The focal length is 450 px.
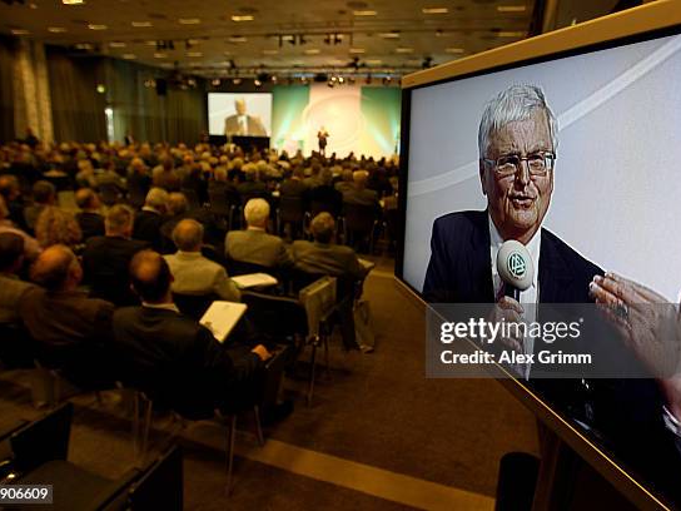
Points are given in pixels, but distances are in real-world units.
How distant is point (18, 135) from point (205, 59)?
6.75m

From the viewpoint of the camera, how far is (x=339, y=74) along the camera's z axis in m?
19.1

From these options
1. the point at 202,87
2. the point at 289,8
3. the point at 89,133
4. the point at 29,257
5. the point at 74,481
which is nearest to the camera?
the point at 74,481

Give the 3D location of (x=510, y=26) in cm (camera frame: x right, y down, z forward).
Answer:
(379, -509, 989)

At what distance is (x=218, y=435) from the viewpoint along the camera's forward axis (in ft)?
8.80

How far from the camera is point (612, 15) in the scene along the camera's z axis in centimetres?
61

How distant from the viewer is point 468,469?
2.42 m

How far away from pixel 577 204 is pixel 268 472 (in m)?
2.20

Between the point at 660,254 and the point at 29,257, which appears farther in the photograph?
the point at 29,257

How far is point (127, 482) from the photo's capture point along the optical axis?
4.62ft

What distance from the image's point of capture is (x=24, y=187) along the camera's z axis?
6.91 meters

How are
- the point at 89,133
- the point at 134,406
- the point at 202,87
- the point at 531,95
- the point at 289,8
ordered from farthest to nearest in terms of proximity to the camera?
1. the point at 202,87
2. the point at 89,133
3. the point at 289,8
4. the point at 134,406
5. the point at 531,95

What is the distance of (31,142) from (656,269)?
14617 mm

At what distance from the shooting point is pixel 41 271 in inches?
91.5

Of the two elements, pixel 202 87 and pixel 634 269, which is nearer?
pixel 634 269

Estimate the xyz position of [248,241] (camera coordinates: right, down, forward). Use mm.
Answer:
(-758, -120, 3749)

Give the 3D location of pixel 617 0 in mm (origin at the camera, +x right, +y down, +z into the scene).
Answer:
(881, -809, 1396)

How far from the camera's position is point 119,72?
18098mm

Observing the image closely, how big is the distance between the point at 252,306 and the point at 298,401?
737 millimetres

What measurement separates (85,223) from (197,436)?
8.30 ft

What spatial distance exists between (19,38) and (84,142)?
3.74 m

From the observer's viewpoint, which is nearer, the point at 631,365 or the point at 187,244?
the point at 631,365

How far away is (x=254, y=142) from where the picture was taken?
2132cm
